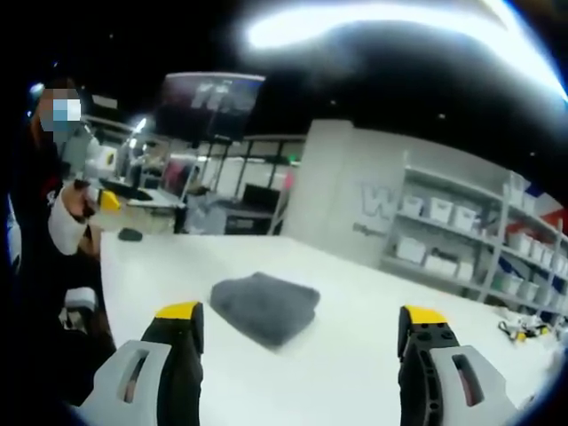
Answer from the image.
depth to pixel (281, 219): 3.18m
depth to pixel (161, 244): 0.54m
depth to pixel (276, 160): 4.25m
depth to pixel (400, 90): 1.84m
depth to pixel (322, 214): 2.90m
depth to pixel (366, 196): 2.76m
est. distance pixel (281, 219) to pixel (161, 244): 2.65m
